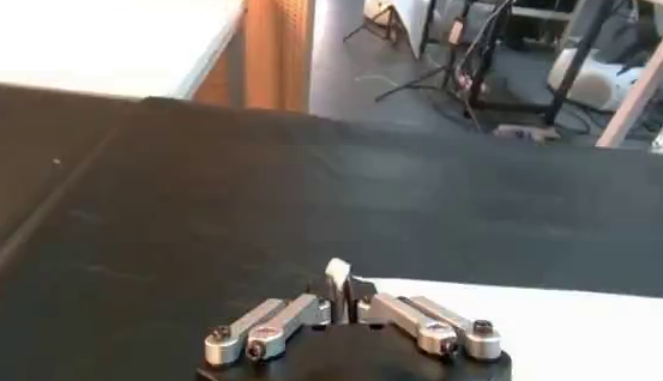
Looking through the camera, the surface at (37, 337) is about 0.2 m away.
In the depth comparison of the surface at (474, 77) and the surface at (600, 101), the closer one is the surface at (474, 77).
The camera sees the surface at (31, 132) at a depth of 0.3 m.
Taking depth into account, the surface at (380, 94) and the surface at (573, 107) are 1.3 m apart.
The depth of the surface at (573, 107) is 2.6 m.
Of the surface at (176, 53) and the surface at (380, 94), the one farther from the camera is the surface at (380, 94).
